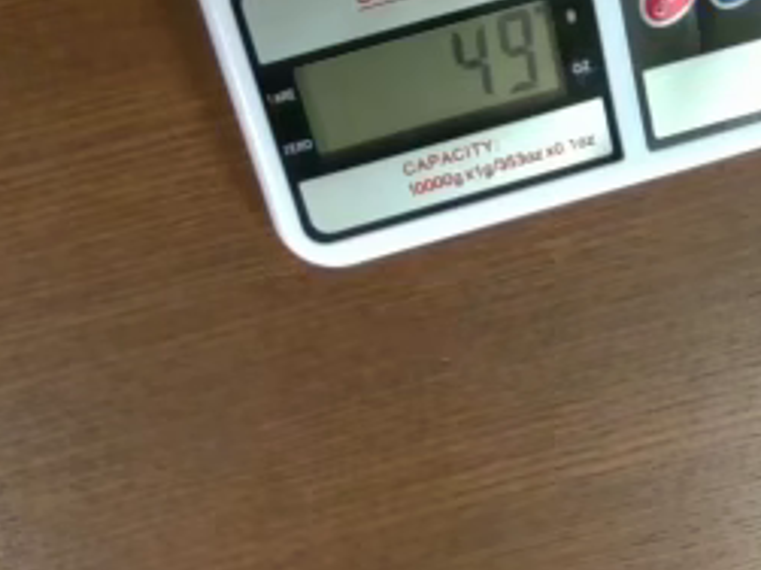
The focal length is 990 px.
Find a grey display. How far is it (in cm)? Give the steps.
Location: (462, 68)
Edge pixels: (308, 113), (556, 45)
Size in the image = √((556 − 308)² + (113 − 45)²) = 257 px
Actual size ≈ 5.1 cm
Distance = focal length × actual size / size in the image = 990 × 5.1 / 257 = 19.6 cm
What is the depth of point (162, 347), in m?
0.22
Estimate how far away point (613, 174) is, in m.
0.21
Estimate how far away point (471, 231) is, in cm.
22.3
